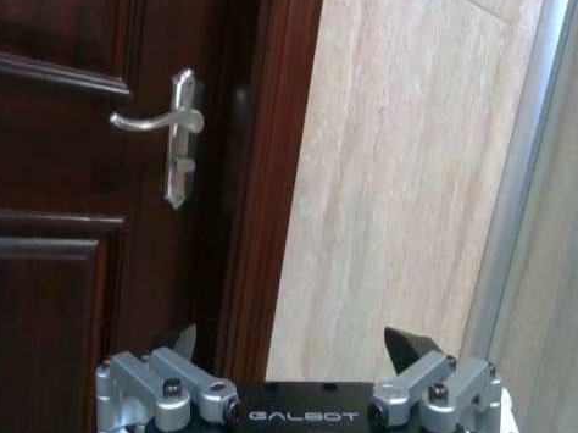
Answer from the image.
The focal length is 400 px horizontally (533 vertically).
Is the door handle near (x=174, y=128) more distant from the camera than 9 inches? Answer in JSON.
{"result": true}
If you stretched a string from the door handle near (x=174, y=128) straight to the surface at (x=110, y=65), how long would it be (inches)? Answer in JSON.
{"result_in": 4.0}
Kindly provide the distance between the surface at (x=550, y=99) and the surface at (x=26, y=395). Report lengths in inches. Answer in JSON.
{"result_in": 37.5}
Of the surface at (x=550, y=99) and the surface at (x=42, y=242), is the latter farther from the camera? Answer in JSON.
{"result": false}
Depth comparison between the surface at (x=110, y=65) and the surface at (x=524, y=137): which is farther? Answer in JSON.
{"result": "surface at (x=524, y=137)"}
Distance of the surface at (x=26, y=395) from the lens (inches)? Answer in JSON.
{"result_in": 21.2}
